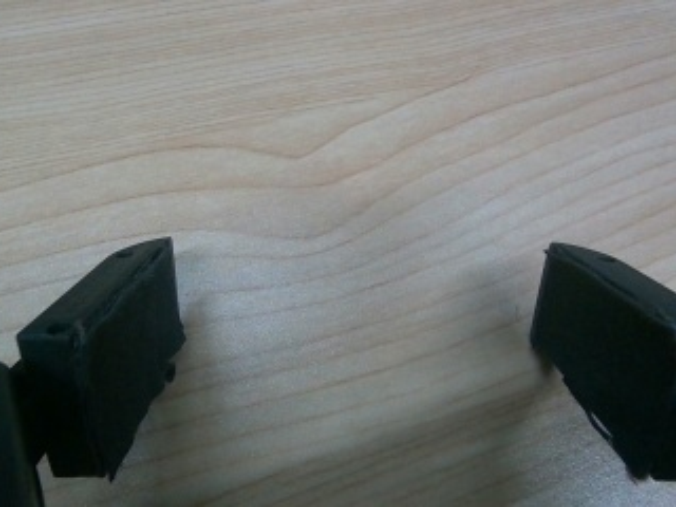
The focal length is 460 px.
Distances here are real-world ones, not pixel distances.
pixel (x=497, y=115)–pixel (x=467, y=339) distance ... 69 mm
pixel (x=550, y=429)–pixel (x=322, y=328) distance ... 53 mm
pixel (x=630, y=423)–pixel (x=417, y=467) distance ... 41 mm
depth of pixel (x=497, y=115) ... 135 mm
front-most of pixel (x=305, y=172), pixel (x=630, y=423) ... pixel (x=630, y=423)
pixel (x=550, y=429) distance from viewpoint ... 98 mm
